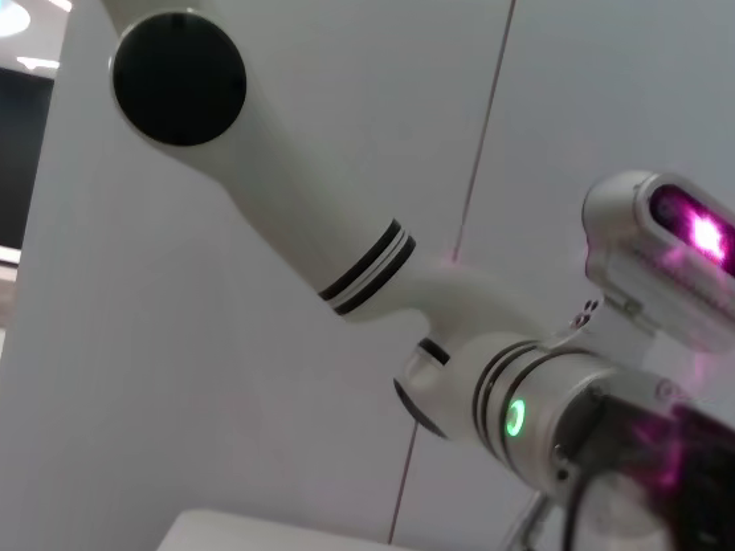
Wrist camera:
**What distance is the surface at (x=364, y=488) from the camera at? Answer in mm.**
about 702 millimeters

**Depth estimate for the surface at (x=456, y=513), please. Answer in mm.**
about 710 millimeters

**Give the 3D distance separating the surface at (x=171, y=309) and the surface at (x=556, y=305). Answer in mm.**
about 333 millimeters

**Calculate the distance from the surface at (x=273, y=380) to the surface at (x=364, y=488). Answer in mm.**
about 125 millimeters

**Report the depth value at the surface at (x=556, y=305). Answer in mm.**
about 707 millimeters

